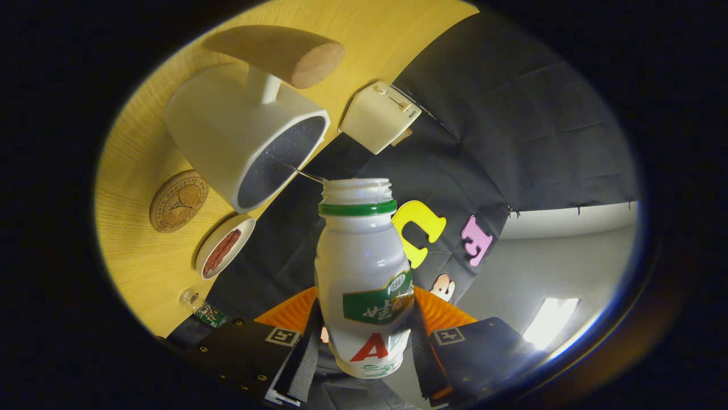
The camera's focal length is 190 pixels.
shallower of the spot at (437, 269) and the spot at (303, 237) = spot at (303, 237)
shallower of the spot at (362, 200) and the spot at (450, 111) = spot at (362, 200)
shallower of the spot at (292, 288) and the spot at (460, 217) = spot at (292, 288)
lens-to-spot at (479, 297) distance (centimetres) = 80.7
